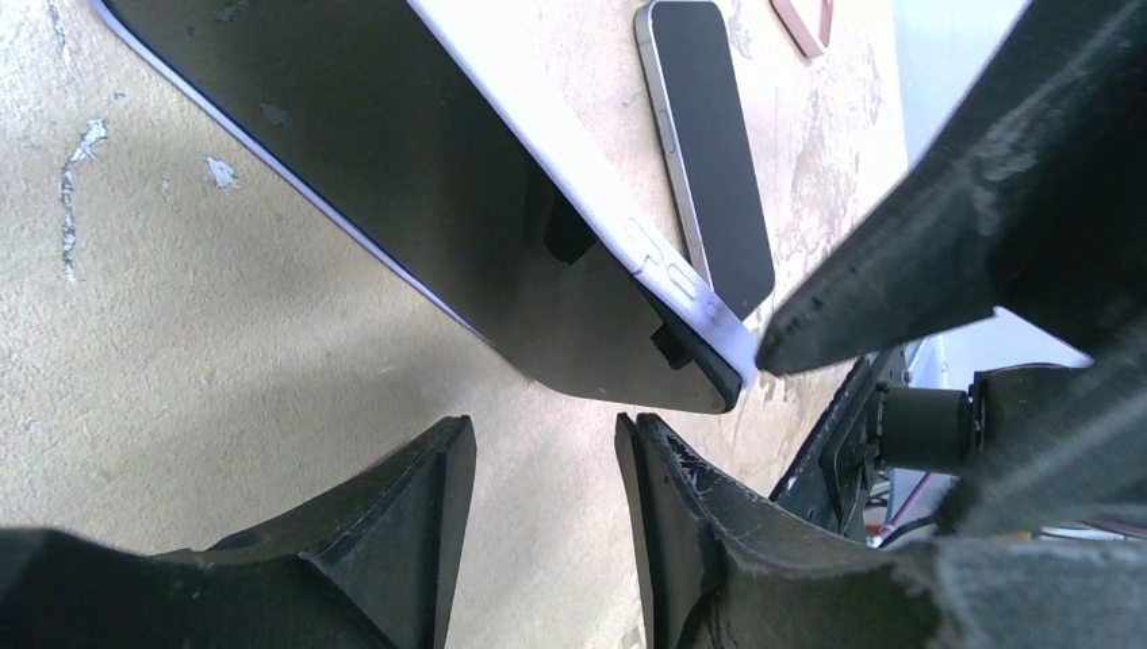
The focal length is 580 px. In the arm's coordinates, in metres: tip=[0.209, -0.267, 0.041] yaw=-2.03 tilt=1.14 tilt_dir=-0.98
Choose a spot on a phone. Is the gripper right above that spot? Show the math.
Phone: pixel (686, 107)
Where the gripper would land: (551, 428)
Offset right in the image ≈ 0.102 m
Offset up in the image ≈ 0.128 m
Image right, in the arm's axes = (cos(yaw), sin(yaw)) = (cos(-2.03), sin(-2.03)) = (-0.443, -0.896)
Image up, in the arm's axes = (-sin(yaw), cos(yaw)) = (0.896, -0.443)
Move = offset right × image right + offset up × image up = 0.102 × (-0.443, -0.896) + 0.128 × (0.896, -0.443) = (0.070, -0.148) m
New position = tip + move = (0.209, -0.267) + (0.070, -0.148) = (0.279, -0.415) m
Length of the move = √(0.070² + (-0.148)²) = 0.164 m
Lined up (within 0.02 m)? 0.164 ≥ 0.02, so no
